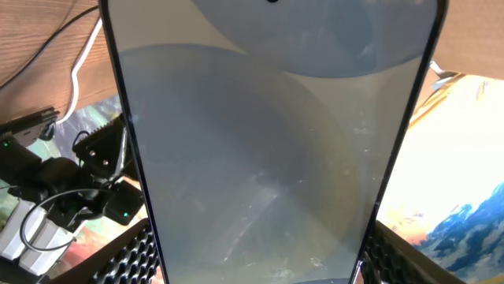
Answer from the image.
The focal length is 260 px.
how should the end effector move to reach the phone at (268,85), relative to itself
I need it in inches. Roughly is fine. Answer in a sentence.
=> My fingers reach the phone at (268,85) once I move 0 inches right, 2 inches up and 0 inches back.
